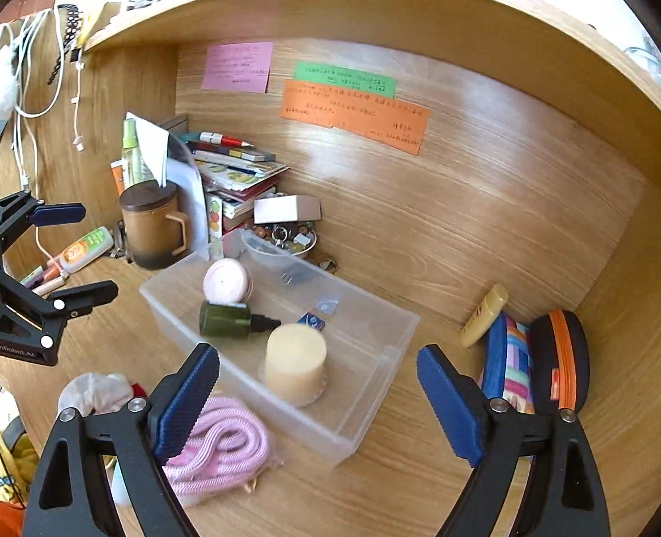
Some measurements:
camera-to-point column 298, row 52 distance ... 29.3 cm
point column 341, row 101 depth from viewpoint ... 31.3 cm
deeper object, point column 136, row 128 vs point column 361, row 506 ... point column 136, row 128
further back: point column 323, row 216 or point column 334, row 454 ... point column 323, row 216
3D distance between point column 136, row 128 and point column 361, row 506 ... 54.3 cm
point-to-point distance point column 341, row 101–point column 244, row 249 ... 24.4 cm
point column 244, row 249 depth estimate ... 37.1 cm
